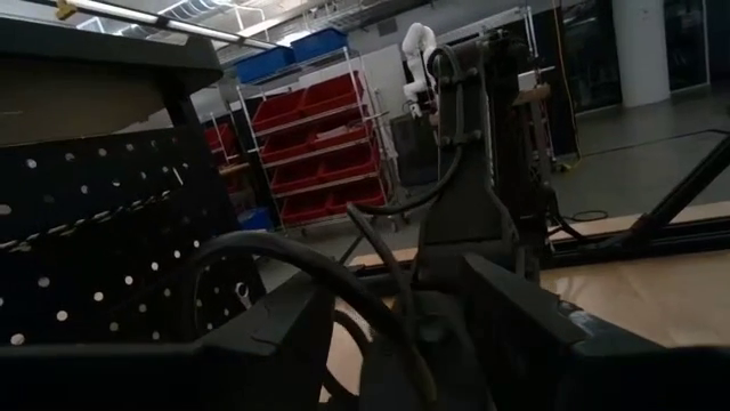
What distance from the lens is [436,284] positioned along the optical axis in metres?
0.244

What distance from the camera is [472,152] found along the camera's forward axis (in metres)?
0.283

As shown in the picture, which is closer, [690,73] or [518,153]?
[518,153]

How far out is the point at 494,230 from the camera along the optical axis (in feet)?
0.804

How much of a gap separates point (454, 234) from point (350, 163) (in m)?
3.393

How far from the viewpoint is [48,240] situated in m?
0.309

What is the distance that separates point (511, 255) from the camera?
233 millimetres

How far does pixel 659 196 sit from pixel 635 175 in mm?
640

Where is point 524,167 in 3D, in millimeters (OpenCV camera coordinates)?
(221, -59, 519)

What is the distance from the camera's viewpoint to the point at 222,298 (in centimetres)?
47.1

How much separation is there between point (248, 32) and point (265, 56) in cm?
121.2

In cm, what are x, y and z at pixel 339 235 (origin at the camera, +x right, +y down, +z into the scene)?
(-28.5, 27.2, 376.1)

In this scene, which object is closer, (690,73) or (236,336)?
(236,336)

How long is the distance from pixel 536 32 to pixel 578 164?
146.9 cm

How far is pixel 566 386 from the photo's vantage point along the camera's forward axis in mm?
61

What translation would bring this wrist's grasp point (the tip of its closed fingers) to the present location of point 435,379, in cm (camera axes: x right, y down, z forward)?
(1.9, 5.5, 4.9)

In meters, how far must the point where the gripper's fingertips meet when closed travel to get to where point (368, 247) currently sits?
3.201

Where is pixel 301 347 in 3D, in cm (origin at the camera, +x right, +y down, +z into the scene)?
(-1.2, 2.6, 6.8)

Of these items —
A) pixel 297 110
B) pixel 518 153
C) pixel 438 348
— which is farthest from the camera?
pixel 297 110

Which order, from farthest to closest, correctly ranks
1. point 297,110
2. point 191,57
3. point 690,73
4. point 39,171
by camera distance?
point 690,73
point 297,110
point 191,57
point 39,171

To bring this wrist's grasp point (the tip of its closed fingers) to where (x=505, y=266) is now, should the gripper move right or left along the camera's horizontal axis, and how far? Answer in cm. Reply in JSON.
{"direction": "right", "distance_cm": 7.7}

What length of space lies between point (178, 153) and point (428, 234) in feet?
1.143

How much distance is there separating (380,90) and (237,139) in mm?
1586

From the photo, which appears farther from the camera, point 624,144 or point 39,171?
point 624,144

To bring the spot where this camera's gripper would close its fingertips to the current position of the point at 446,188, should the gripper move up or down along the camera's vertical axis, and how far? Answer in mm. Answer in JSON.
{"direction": "up", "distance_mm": 34}

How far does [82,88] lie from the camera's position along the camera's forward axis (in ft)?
1.025

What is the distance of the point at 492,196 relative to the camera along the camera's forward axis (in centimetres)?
25.8
